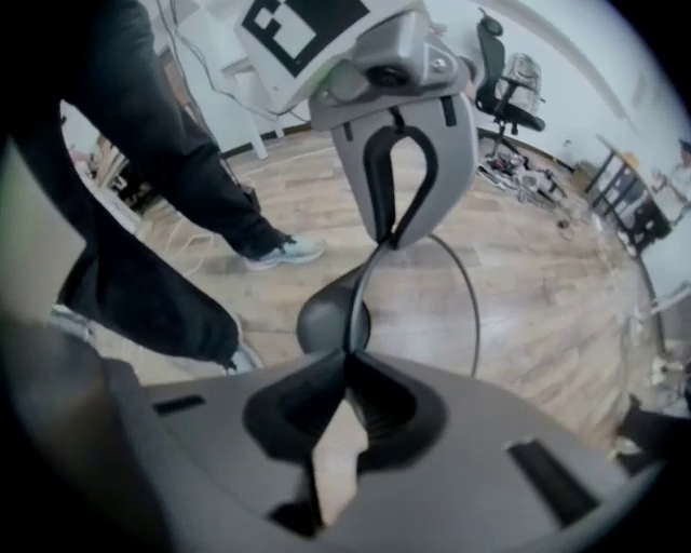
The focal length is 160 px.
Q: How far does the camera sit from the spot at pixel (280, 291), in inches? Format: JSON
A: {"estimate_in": 20.2}
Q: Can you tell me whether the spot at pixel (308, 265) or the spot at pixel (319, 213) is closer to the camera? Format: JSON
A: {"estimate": "spot at pixel (308, 265)"}
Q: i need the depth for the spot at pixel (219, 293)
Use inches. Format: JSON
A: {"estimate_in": 20.7}
